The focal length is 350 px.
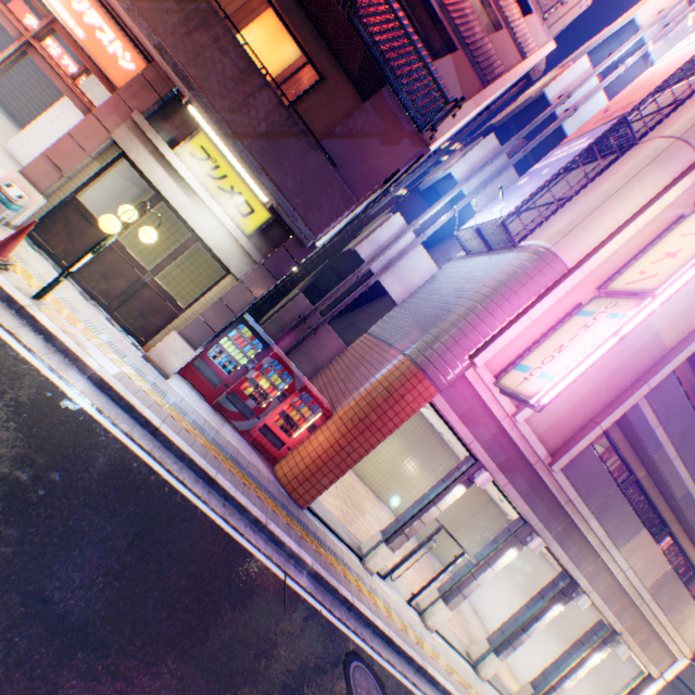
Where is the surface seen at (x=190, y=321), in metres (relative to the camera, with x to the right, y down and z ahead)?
(-3.39, -0.55, 7.50)

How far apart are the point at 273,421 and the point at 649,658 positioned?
15.7m

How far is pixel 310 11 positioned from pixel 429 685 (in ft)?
49.2

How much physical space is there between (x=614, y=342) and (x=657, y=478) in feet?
25.6

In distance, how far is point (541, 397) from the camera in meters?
7.40

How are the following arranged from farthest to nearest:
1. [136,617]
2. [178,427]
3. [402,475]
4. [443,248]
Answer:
[402,475] > [443,248] > [178,427] > [136,617]

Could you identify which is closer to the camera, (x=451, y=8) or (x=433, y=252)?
(x=451, y=8)

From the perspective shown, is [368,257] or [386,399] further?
[368,257]

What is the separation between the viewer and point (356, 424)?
8.68m

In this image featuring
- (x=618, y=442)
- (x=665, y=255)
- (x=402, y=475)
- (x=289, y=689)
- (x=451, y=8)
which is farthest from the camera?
(x=402, y=475)

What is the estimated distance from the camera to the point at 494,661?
10797 mm

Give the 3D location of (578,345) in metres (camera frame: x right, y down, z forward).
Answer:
(5.09, -0.04, 7.67)

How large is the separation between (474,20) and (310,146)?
7140 mm

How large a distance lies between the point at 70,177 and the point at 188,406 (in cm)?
502

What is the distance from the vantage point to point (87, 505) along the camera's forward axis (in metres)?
4.14

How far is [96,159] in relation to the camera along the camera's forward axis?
22.2 ft

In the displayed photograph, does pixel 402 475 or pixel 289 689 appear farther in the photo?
pixel 402 475

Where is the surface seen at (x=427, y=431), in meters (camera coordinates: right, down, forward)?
(4.00, 4.22, 17.41)

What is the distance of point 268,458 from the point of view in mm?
9062

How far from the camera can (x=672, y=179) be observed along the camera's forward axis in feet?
29.2

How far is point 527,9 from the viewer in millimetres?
12672

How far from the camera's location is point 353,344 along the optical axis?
13.1 metres

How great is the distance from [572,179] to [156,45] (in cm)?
1186
